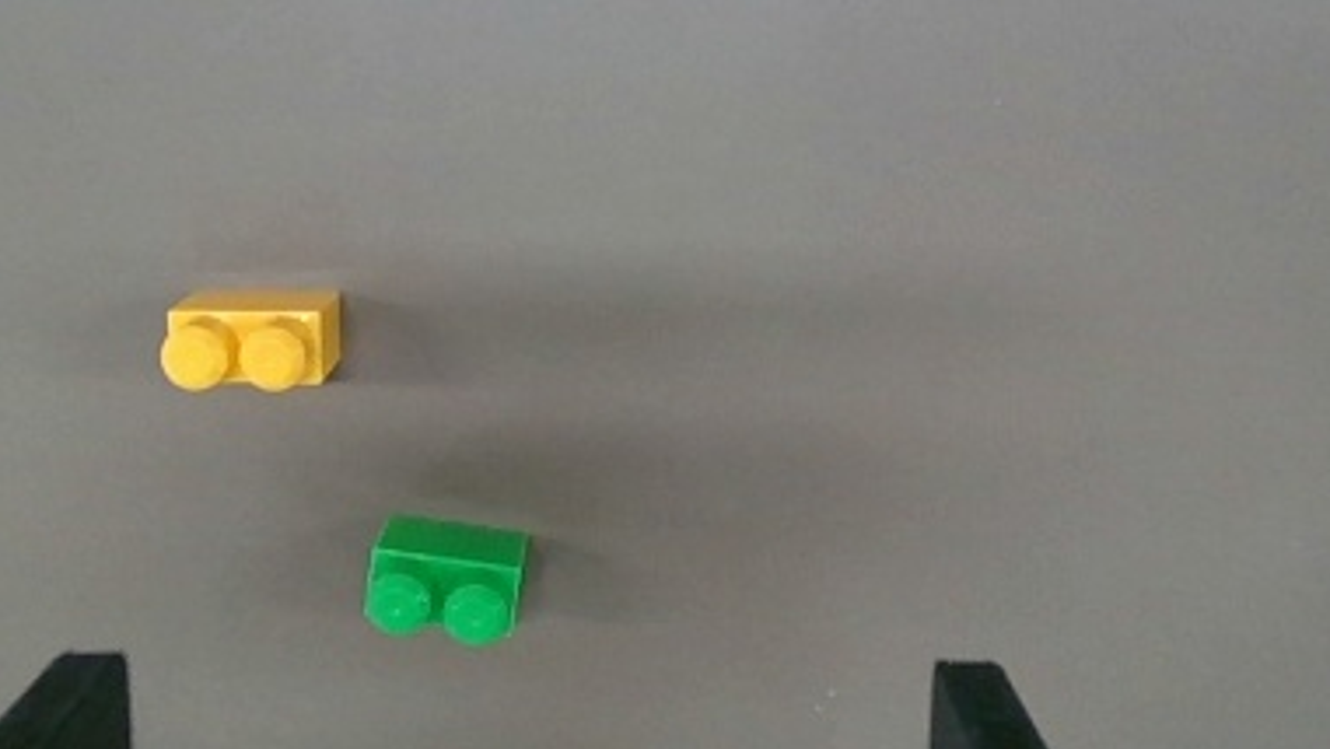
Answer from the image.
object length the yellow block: 66 millimetres.
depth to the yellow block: 528 millimetres.
